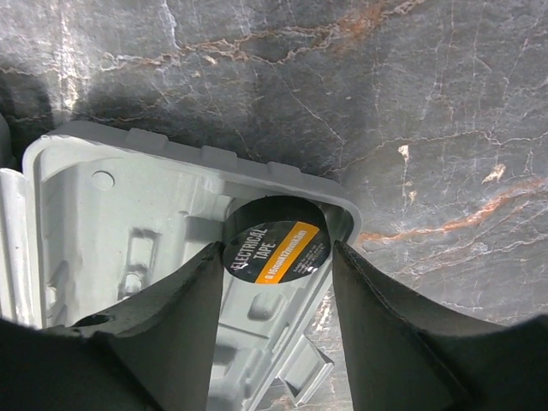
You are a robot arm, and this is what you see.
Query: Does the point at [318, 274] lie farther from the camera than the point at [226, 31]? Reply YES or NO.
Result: YES
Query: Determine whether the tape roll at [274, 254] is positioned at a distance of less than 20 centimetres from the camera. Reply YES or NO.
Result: YES
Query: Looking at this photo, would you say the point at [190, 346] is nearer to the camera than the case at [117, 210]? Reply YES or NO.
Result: YES
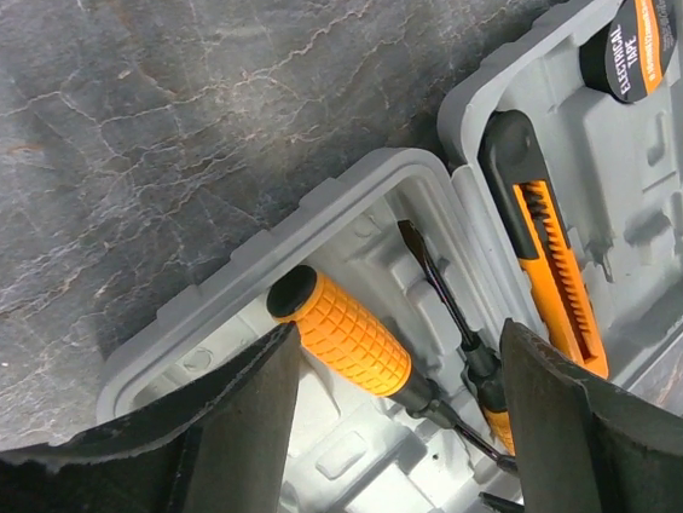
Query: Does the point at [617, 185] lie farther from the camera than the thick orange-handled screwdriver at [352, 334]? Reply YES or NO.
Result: YES
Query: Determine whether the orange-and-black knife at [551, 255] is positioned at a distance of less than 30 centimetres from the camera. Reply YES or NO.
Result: YES
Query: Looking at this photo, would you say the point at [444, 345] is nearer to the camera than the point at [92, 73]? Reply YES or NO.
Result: NO
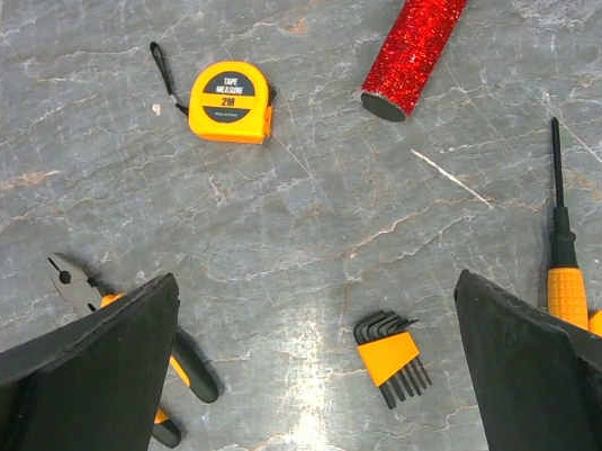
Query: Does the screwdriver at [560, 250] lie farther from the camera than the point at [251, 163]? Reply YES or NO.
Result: NO
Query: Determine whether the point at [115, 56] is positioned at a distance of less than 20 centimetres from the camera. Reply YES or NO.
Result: NO
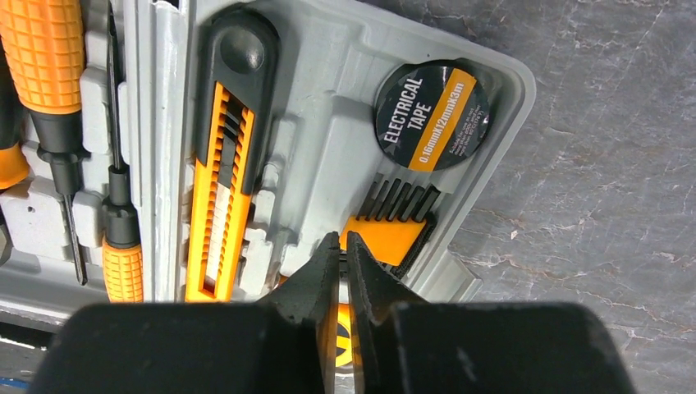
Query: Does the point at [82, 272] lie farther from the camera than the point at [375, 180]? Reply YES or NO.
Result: YES
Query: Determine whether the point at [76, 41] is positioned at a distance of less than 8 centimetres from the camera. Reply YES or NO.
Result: NO
